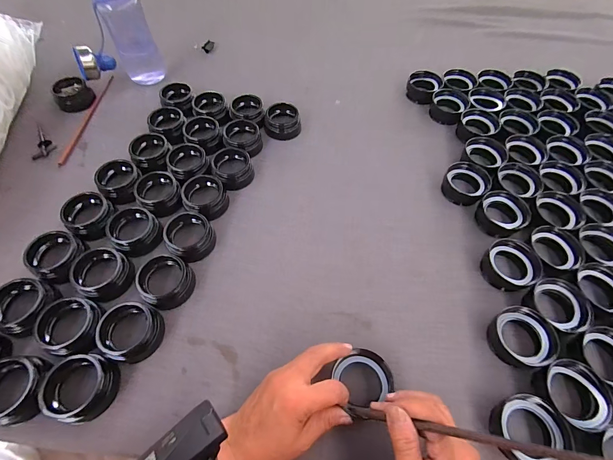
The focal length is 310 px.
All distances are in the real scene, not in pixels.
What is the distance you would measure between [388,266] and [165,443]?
32.5 centimetres

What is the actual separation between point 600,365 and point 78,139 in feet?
2.820

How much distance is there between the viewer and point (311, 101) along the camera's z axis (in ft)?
2.076

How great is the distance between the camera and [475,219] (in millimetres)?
493

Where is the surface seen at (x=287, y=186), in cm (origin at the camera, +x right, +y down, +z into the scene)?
(-3.1, -7.2, 51.7)

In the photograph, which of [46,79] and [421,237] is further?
[46,79]

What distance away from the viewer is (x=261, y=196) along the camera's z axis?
0.503m

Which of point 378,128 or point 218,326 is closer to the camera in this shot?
point 218,326

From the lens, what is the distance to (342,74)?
67.4cm

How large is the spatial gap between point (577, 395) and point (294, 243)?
1.270 ft

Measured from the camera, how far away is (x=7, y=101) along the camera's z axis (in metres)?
0.509

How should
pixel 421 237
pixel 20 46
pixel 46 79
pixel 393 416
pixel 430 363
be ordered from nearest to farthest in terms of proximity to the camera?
pixel 393 416 → pixel 430 363 → pixel 421 237 → pixel 20 46 → pixel 46 79

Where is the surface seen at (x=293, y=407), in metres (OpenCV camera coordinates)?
(-0.012, 0.164, 0.287)

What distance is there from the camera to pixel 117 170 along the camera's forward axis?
1.587ft

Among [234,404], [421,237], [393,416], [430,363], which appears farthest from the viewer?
[421,237]

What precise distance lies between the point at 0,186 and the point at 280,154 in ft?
1.465

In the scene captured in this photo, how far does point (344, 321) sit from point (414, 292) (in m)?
0.108

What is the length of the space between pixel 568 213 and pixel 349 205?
33.8 centimetres

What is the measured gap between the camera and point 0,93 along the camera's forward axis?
19.54 inches

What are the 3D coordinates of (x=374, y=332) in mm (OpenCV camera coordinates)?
(86, 129, 393)

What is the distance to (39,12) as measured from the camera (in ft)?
2.639

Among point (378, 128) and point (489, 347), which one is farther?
point (378, 128)

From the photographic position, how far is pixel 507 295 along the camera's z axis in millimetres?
446
